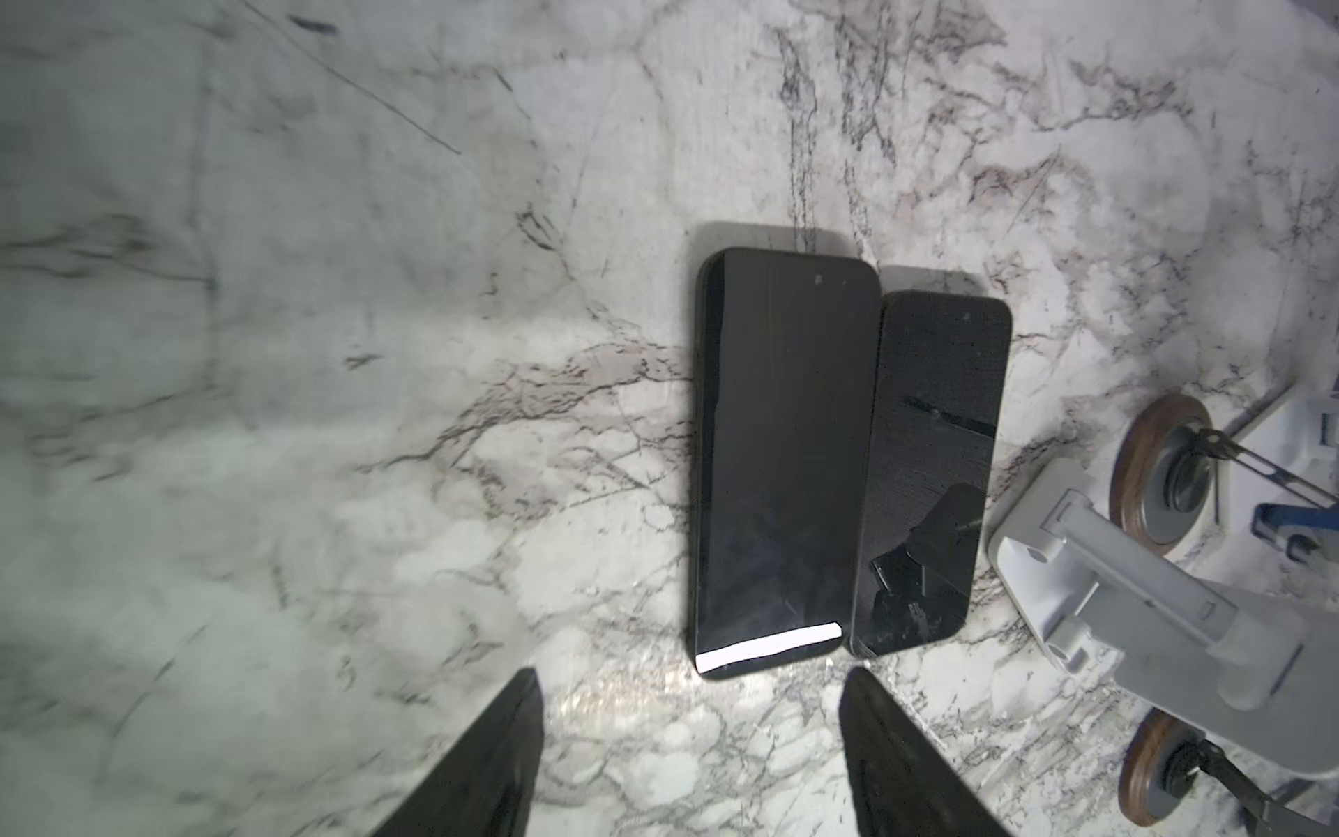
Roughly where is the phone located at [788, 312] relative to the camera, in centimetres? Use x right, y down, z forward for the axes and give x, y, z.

(3.4, -3.7, 16.0)

